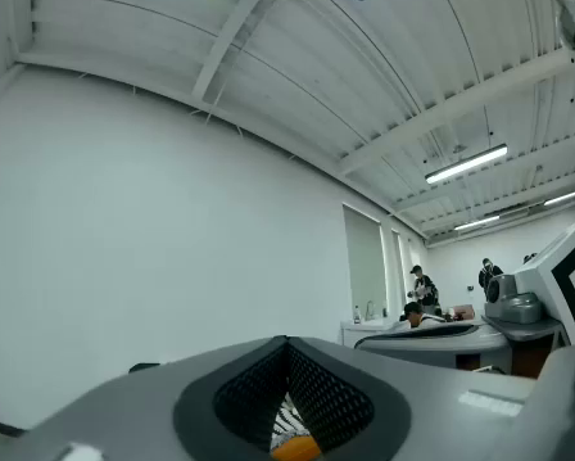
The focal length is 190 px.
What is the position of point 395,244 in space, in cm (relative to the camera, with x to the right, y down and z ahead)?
(225.7, 27.2, 371.4)

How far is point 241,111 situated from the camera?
5.608 feet

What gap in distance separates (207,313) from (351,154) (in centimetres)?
239.2

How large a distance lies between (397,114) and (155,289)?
2.672m

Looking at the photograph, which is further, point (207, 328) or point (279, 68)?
point (279, 68)

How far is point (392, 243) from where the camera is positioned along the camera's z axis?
3569 mm

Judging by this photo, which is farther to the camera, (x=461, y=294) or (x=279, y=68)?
(x=461, y=294)

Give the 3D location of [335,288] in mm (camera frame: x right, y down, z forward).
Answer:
(532, 636, 2041)

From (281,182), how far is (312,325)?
4.814 ft

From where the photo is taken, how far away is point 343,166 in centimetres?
248.0

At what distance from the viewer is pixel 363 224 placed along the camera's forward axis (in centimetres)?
315.2

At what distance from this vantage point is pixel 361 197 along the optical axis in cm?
315.3

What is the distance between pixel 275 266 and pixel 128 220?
1.159 meters

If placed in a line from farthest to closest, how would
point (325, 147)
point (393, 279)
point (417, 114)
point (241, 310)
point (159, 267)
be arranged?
point (393, 279) > point (325, 147) > point (417, 114) > point (241, 310) > point (159, 267)

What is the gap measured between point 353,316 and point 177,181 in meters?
2.265

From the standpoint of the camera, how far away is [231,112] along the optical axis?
1.614 metres

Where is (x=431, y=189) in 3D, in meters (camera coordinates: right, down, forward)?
(2.663, -0.799, 3.085)

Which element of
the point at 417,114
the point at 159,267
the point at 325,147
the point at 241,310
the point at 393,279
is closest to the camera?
the point at 159,267

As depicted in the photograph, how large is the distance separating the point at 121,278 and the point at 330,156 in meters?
2.521

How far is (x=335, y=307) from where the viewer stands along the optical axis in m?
1.953

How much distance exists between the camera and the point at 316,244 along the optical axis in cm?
206.5

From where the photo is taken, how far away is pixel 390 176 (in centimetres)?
283.7

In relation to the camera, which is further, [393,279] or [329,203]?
[393,279]
